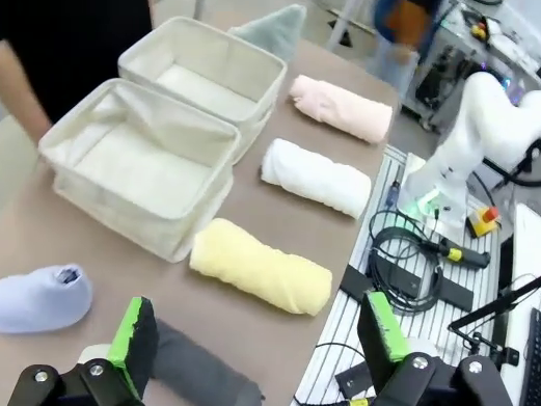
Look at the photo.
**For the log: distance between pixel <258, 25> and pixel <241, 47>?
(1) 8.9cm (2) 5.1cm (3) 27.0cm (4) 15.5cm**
(4) 15.5cm

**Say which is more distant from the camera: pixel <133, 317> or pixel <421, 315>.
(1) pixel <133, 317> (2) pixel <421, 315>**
(2) pixel <421, 315>

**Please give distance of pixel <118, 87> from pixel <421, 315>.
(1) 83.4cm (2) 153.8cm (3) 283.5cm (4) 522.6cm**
(1) 83.4cm

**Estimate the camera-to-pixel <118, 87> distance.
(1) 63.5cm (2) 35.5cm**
(1) 63.5cm

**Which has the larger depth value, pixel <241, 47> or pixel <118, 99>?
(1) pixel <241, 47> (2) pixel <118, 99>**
(1) pixel <241, 47>

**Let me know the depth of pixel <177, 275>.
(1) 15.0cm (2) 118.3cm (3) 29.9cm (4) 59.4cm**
(4) 59.4cm

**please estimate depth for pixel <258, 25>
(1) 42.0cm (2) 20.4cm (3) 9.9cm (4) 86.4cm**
(4) 86.4cm

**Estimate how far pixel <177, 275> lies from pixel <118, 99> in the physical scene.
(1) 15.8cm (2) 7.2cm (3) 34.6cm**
(3) 34.6cm

